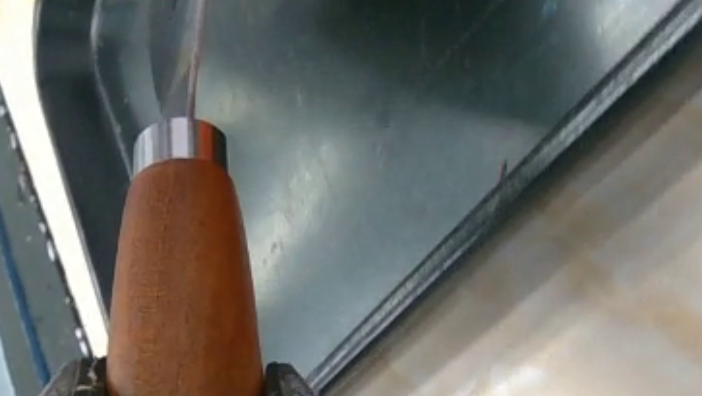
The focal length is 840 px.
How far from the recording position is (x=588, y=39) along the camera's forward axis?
0.171m

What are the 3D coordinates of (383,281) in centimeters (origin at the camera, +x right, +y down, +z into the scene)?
(0.8, 2.2, 21.9)

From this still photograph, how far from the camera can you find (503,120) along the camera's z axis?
18.7cm

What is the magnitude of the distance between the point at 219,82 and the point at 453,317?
0.129 m

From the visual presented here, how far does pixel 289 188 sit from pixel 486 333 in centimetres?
8.5

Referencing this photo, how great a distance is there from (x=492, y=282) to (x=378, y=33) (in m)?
0.071

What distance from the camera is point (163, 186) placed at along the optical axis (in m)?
0.150

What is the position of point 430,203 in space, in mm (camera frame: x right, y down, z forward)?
(18, 2, 205)

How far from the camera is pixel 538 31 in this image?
180mm

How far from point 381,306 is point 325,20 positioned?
8.7 centimetres

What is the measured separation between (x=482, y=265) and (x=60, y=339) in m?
0.309

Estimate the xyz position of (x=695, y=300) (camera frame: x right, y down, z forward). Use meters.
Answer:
(0.058, 0.018, 0.155)

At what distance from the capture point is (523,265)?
185 millimetres

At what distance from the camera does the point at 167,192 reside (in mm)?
149

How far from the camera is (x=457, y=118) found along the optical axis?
0.650ft

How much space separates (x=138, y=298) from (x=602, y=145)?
93 mm

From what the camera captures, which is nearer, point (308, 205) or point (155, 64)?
point (308, 205)

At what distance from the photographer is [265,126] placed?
263 mm

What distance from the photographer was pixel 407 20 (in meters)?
0.211
